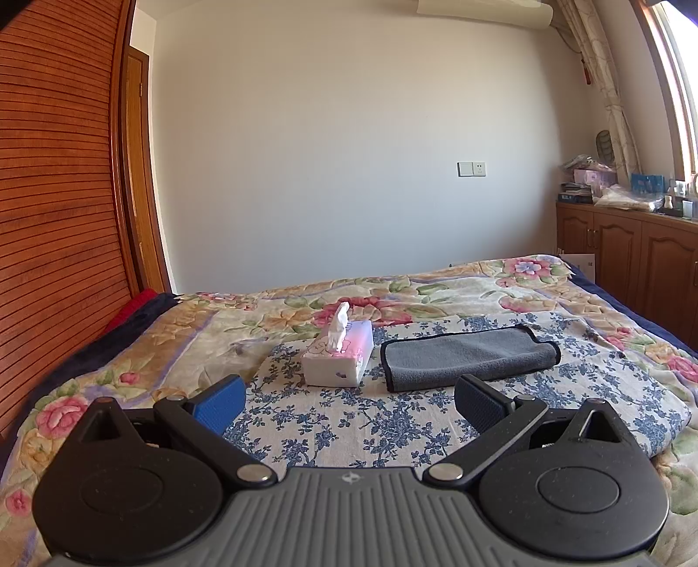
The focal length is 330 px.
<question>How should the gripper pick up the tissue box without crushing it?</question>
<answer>Grip the sides gently.</answer>
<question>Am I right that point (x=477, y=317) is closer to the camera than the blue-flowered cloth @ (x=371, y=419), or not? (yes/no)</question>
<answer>no</answer>
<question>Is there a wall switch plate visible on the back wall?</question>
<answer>Yes, there's one on the back wall.</answer>
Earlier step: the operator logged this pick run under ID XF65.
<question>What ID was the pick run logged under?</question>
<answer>The run was logged under XF65.</answer>
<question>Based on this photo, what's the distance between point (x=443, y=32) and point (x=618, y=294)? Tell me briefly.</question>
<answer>Measured point to point, point (x=443, y=32) and point (x=618, y=294) are 1.75 m apart.</answer>
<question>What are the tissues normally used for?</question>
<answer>Wiping hands, face or small spills.</answer>
